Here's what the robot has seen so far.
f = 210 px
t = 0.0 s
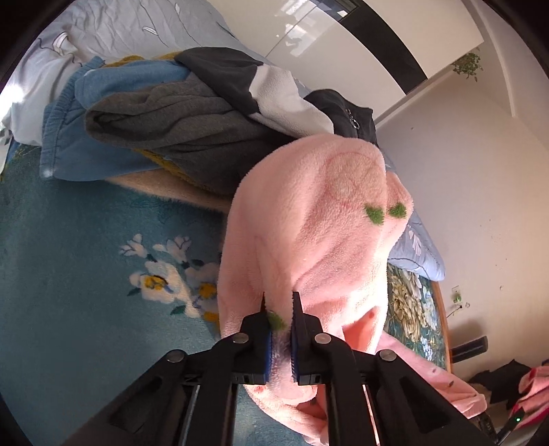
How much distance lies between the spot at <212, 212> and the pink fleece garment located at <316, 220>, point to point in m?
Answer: 0.223m
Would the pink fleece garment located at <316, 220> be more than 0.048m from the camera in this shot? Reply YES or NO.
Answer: YES
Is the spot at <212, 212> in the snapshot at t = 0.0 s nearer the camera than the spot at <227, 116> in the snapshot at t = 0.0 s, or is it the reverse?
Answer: the spot at <227, 116> in the snapshot at t = 0.0 s
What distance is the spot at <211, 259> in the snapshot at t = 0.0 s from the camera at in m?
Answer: 0.265m
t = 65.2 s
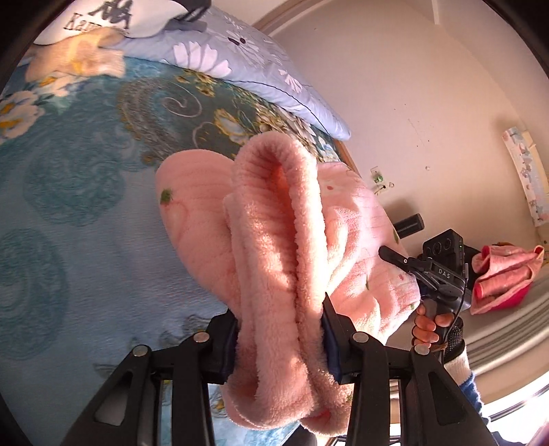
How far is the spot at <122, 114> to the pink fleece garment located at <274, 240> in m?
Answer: 0.261m
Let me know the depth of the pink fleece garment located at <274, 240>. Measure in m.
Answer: 0.097m
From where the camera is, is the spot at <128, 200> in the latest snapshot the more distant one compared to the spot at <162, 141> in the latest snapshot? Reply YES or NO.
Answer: NO
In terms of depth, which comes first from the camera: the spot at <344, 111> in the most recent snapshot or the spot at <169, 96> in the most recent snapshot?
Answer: the spot at <169, 96> in the most recent snapshot
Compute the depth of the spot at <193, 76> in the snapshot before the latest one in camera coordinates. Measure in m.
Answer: 0.190m
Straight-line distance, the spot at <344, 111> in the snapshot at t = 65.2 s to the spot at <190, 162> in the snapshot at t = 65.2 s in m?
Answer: 2.323m
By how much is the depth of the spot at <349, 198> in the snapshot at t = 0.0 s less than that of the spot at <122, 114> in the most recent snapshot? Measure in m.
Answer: 0.066m
